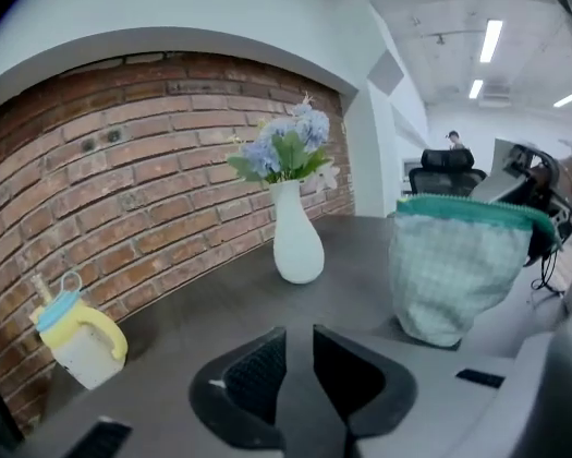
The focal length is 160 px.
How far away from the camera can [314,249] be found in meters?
0.316

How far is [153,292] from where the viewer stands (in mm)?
368

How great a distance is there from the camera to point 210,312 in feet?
0.964

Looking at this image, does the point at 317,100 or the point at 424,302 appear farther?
the point at 317,100

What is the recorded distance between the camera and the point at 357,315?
213mm

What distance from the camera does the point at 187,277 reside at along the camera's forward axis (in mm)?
434

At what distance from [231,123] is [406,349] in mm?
685

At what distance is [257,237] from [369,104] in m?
0.933

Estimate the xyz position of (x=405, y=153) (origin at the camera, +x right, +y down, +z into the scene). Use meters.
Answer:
(1.720, -1.165, 1.982)

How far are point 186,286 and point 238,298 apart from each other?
0.204 m

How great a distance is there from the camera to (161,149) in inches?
14.68

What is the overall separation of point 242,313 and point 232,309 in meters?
0.029

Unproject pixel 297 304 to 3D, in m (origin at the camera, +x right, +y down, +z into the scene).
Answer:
(0.020, 0.133, 0.269)

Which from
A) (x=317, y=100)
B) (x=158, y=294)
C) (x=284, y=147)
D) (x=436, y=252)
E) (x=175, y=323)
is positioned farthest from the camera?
(x=317, y=100)

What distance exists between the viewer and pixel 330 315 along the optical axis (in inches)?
8.96

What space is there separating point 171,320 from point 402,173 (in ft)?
7.231

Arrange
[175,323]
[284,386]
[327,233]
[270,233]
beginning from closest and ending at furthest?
[284,386] < [175,323] < [327,233] < [270,233]

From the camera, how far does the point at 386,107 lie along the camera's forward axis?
0.863 metres

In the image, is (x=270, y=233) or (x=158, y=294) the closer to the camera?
(x=158, y=294)

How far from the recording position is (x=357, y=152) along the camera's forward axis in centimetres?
90.5

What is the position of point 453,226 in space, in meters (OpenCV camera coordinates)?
(0.140, -0.006, 0.099)

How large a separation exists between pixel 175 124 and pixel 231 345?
1.799 feet

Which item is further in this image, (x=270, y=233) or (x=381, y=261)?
(x=270, y=233)
